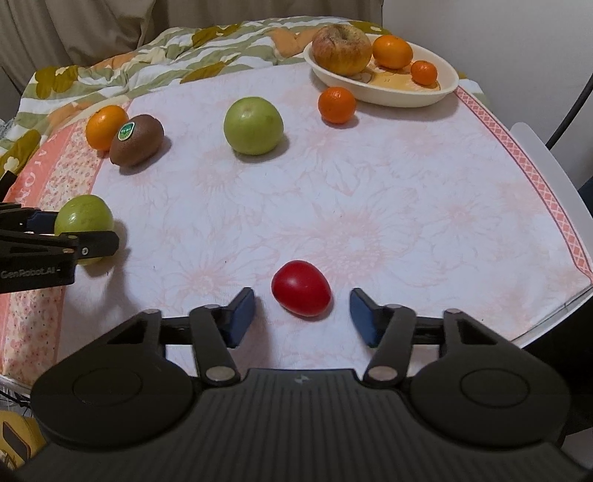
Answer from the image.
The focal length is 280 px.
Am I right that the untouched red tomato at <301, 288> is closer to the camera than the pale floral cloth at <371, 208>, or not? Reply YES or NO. YES.
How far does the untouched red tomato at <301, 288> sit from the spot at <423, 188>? 0.145 meters.
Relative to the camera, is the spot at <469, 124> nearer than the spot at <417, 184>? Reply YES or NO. NO.
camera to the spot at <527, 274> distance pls 0.167 meters.
